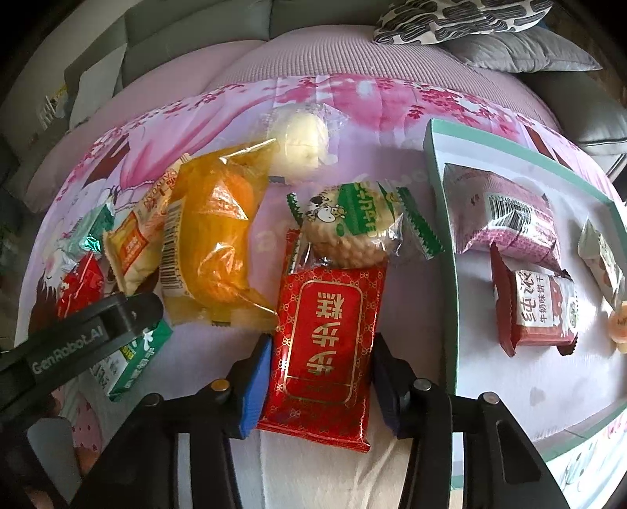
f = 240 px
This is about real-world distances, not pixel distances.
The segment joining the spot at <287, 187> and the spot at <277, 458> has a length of 16.8 cm.
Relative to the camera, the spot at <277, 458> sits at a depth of 9.0 cm.
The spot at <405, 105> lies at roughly 20.5 cm from the camera.
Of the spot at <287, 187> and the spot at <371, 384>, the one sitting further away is the spot at <287, 187>.
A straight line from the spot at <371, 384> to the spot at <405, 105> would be 25.3 cm long.
